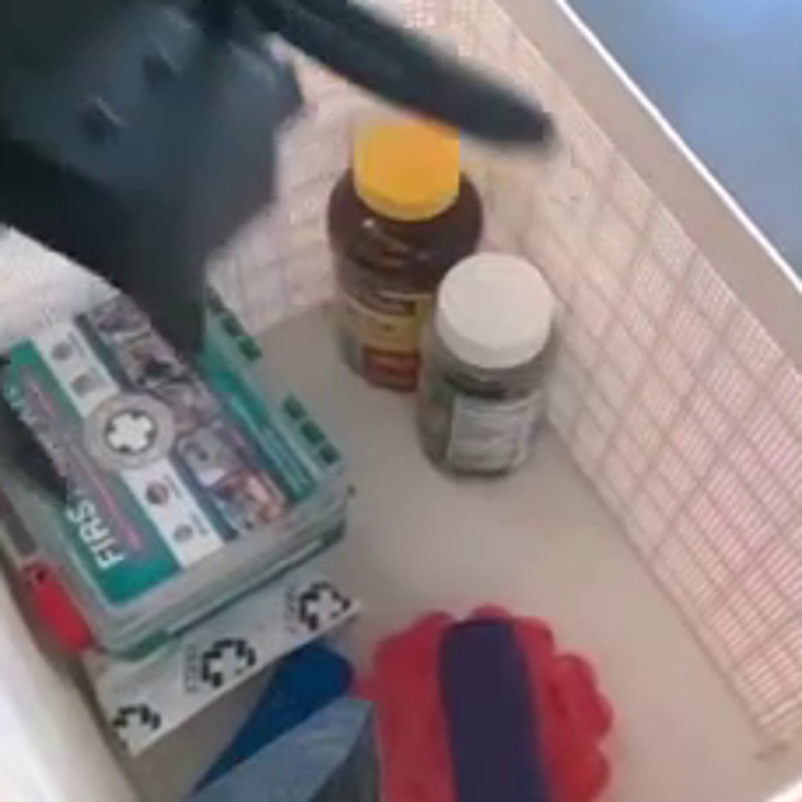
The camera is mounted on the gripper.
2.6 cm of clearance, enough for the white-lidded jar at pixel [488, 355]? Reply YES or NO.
NO
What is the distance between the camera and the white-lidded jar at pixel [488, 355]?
50.3 cm
